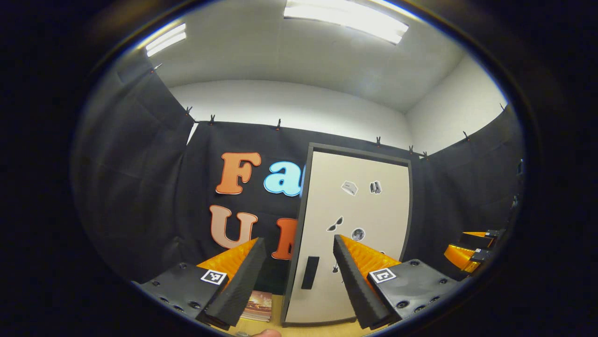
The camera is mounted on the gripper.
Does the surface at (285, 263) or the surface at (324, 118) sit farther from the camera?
the surface at (324, 118)
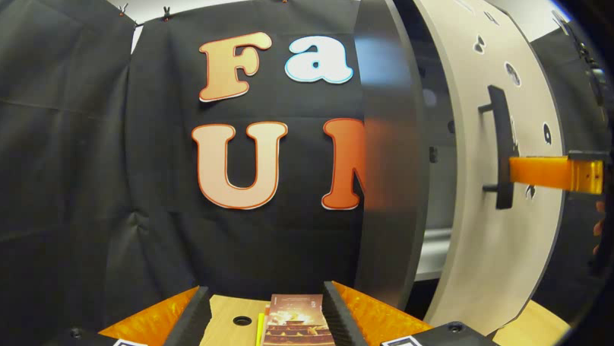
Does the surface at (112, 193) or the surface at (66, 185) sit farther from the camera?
the surface at (112, 193)
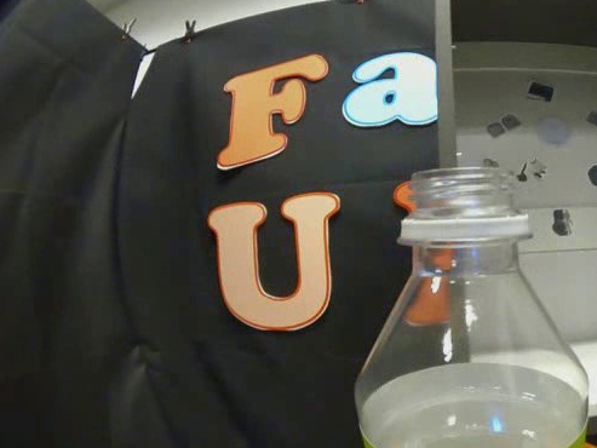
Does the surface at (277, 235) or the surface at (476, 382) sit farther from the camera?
the surface at (277, 235)
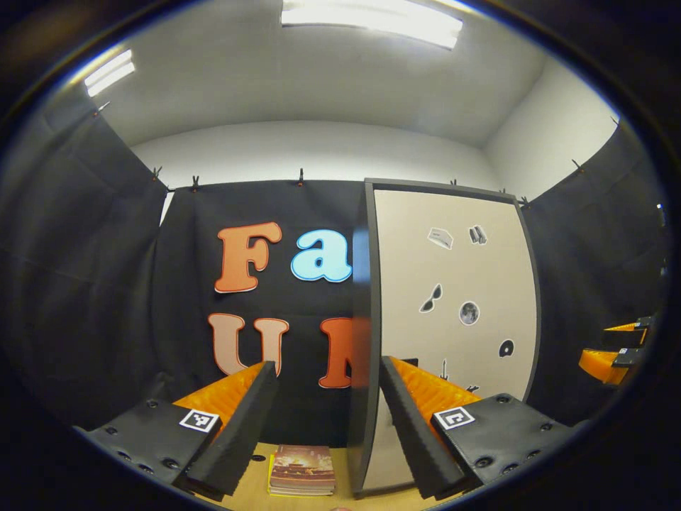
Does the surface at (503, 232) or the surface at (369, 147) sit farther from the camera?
the surface at (369, 147)
